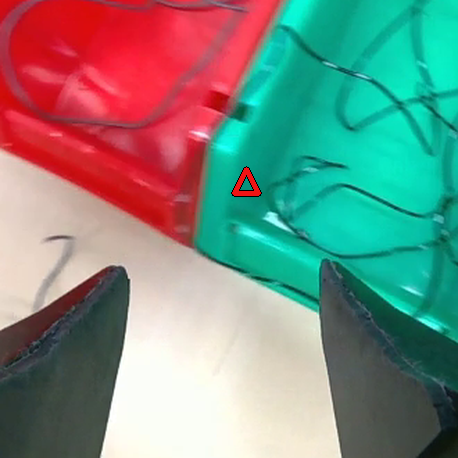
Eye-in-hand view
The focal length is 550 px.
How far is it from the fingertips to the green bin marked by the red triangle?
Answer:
about 3.1 in
